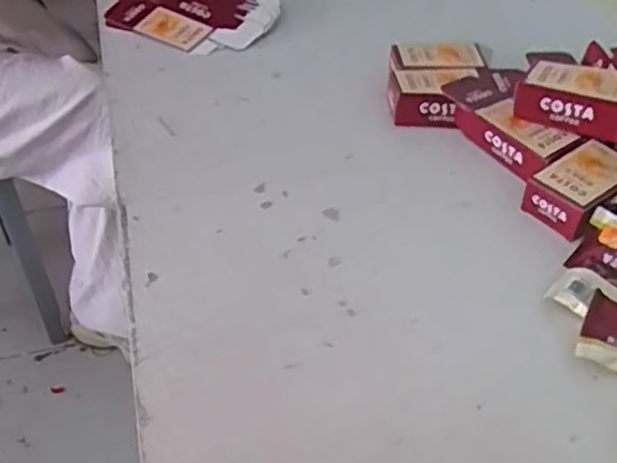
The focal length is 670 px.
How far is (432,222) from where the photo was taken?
56.7cm

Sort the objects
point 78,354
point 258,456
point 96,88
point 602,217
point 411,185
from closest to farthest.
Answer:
point 258,456 → point 602,217 → point 411,185 → point 96,88 → point 78,354

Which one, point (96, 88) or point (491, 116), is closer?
point (491, 116)

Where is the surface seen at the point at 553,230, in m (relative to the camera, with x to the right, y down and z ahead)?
(0.203, 0.000, 0.551)

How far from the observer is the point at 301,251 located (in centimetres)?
54.6

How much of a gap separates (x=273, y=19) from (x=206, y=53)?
9.8 centimetres

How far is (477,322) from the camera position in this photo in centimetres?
49.6

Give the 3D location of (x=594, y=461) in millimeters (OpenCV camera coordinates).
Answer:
(176, 142, 411)

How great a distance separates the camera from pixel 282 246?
1.795 feet

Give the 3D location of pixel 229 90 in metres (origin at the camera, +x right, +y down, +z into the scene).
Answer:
(-0.082, -0.146, 0.697)

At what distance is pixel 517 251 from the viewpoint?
0.548 m

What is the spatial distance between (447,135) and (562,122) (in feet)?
0.361

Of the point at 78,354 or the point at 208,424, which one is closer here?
the point at 208,424

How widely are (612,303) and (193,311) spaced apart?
304mm

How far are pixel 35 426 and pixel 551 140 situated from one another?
3.538 ft

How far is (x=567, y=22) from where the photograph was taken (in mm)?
927

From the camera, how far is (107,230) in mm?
1097

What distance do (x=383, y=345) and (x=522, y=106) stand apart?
27.2cm

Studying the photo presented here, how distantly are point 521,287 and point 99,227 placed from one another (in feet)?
2.540

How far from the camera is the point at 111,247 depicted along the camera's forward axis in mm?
1107

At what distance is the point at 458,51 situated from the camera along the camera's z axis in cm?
69.0

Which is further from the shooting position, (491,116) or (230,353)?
(491,116)

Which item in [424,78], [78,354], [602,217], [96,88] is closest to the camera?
[602,217]
